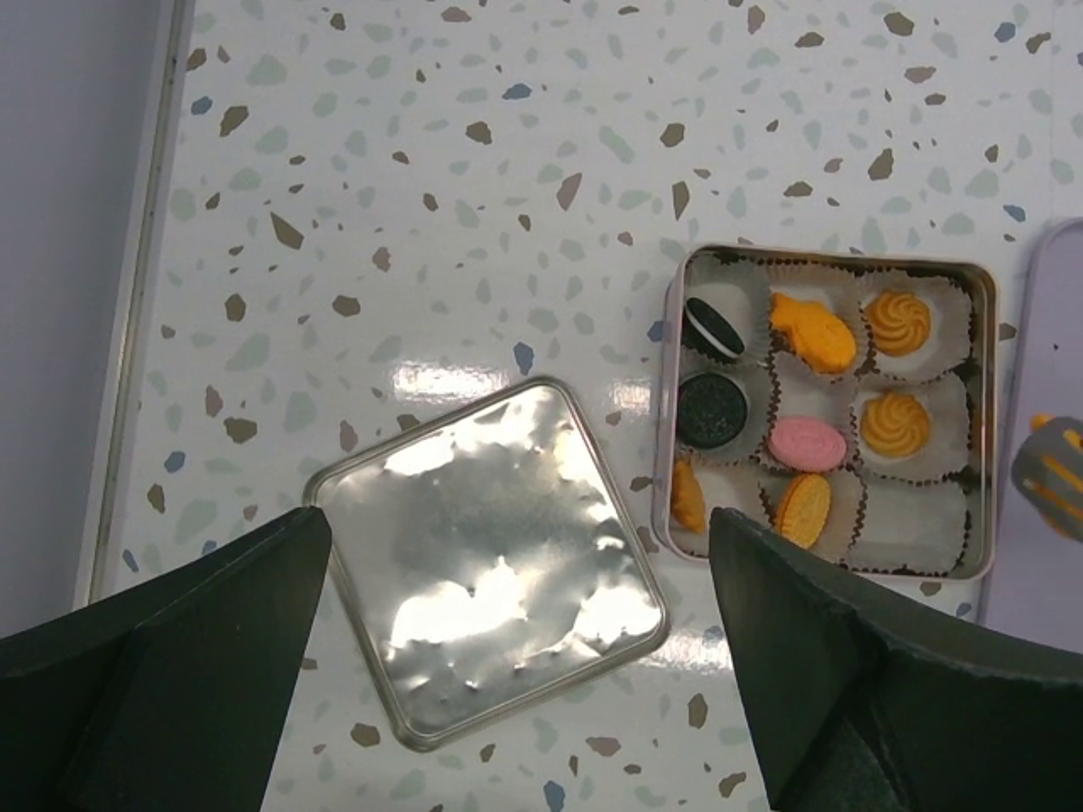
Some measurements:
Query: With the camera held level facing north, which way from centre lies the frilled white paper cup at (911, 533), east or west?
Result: east
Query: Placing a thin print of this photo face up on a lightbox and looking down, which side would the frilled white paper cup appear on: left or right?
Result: right
